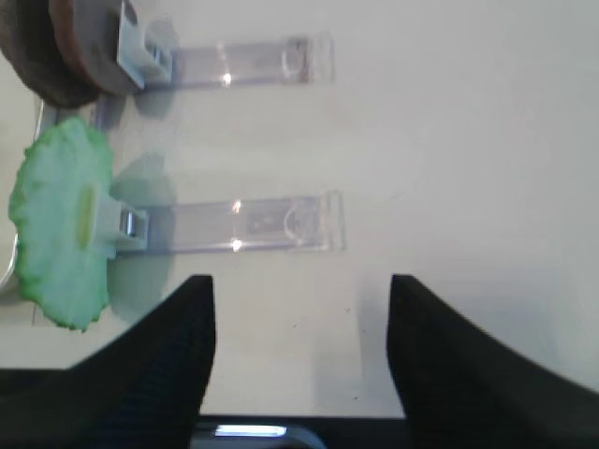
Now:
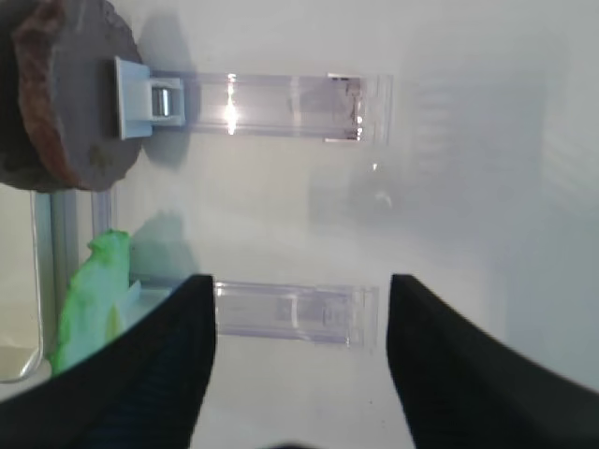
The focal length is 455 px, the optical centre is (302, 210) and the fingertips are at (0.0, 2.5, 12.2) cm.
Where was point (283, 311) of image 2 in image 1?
[254, 224]
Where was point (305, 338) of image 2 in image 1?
[278, 247]
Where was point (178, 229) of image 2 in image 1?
[160, 165]
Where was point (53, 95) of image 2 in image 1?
out of view
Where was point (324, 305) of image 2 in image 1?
[293, 213]
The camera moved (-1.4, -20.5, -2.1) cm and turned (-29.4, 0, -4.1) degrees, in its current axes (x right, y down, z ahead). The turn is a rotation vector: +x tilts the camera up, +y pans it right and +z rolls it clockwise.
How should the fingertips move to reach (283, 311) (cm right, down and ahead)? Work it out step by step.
Same point in image 1: (254, 224)
Lens distortion: small
With the camera's turn undone = (254, 224) rotated by (29.4, 0, 4.1) degrees = (256, -32)
Disparity in y = -32 − 311 = -343 px
Pixels from centre = -32 − 210 = -242 px
Depth = (focal length × move down − pixels from centre × move ahead) / disparity = (455 × (-20.5) − (-242) × (-2.1)) / (-343) = (-9327.5 − 508.2) / (-343) = -9835.7 / (-343) = 28.7 cm
Right of the camera = (x − centre x) × depth / focal length = (283 − 302) × 28.7 / 455 = -1.2 cm
Down from the camera = (y − centre y) × depth / focal length = (311 − 210) × 28.7 / 455 = 6.4 cm
From the fingertips = (right, down, depth) − fingertips = (-1.2, 6.4, 28.7) − (0.0, 2.5, 12.2) = (-1.2, 3.9, 16.5) cm
Would closing now pinch that exact spot? no
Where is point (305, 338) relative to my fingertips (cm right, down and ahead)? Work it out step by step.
Same point in image 1: (278, 247)
Lens distortion: small
With the camera's turn undone = (278, 247) rotated by (29.4, 0, 4.1) degrees = (282, -2)
Disparity in y = -2 − 338 = -340 px
Pixels from centre = -2 − 210 = -212 px
Depth = (focal length × move down − pixels from centre × move ahead) / disparity = (455 × (-20.5) − (-212) × (-2.1)) / (-340) = (-9327.5 − 445.2) / (-340) = -9772.7 / (-340) = 28.7 cm
Right of the camera = (x − centre x) × depth / focal length = (305 − 302) × 28.7 / 455 = 0.2 cm
Down from the camera = (y − centre y) × depth / focal length = (338 − 210) × 28.7 / 455 = 8.1 cm
From the fingertips = (right, down, depth) − fingertips = (0.2, 8.1, 28.7) − (0.0, 2.5, 12.2) = (0.2, 5.6, 16.5) cm
Would closing now pinch that exact spot? no
